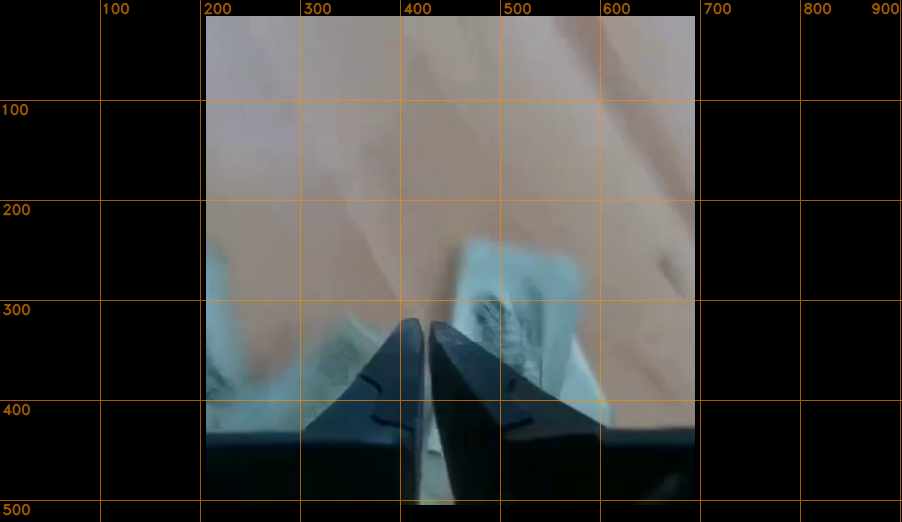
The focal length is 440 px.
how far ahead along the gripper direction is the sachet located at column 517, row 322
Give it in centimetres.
1.8

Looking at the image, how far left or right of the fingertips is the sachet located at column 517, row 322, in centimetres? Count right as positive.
2.6

